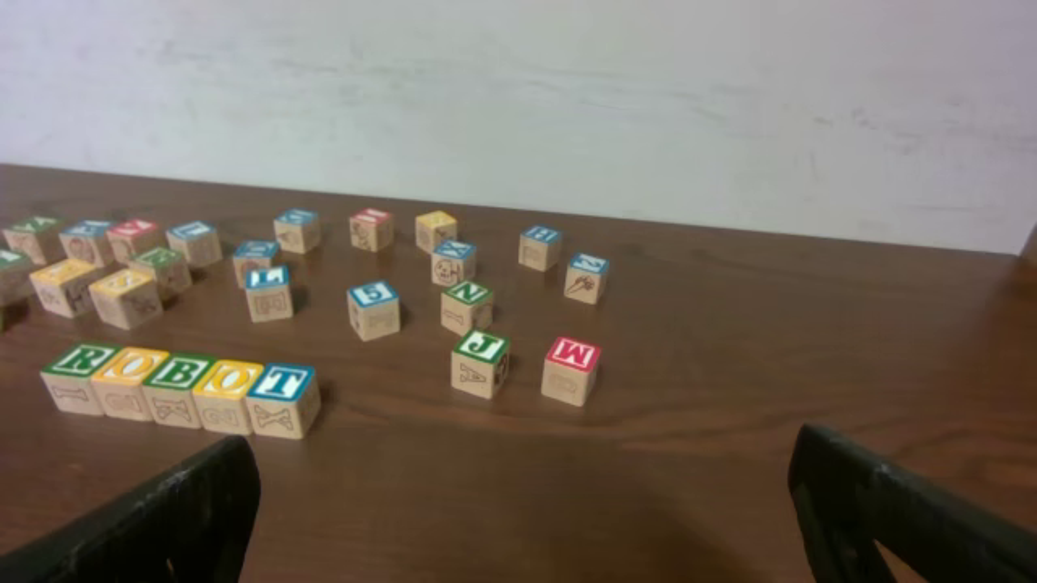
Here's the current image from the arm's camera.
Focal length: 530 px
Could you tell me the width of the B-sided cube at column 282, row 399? It's about 0.041 m across.
